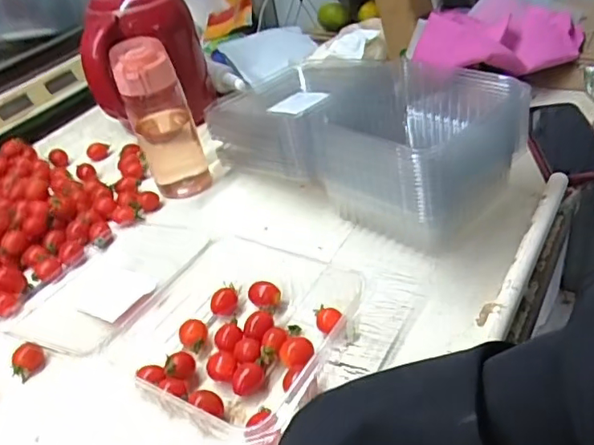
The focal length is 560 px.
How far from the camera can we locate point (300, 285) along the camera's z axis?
1.735ft

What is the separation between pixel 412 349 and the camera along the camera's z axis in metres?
0.46

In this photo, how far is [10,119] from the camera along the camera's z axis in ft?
2.90

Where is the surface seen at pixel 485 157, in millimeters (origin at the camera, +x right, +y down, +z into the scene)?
(185, -64, 533)

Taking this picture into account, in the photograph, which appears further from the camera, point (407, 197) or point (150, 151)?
point (150, 151)

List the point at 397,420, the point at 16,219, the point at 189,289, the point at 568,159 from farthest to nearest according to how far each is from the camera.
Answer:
the point at 568,159 > the point at 16,219 > the point at 189,289 > the point at 397,420

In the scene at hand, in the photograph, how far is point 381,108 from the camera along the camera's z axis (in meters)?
0.65

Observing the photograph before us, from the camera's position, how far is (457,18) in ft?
2.35

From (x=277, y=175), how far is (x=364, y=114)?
126mm

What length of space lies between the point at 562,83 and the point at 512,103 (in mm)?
295

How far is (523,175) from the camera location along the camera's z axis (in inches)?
22.35

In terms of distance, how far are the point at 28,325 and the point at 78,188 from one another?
21.8 cm

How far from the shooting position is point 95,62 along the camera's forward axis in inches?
30.13

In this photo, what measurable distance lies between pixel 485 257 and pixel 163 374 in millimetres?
312

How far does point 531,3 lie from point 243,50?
0.50 m

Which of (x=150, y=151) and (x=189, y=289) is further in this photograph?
(x=150, y=151)

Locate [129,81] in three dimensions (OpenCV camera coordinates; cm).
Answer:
(-18.0, -15.3, 62.3)

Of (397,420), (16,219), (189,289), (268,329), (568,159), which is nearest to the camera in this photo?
(397,420)

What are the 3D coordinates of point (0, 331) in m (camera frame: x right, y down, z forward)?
(-0.283, 0.105, 0.559)

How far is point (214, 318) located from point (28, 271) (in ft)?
0.78

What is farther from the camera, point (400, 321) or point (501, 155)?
point (501, 155)

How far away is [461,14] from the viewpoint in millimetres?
723

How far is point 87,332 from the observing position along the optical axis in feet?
1.76
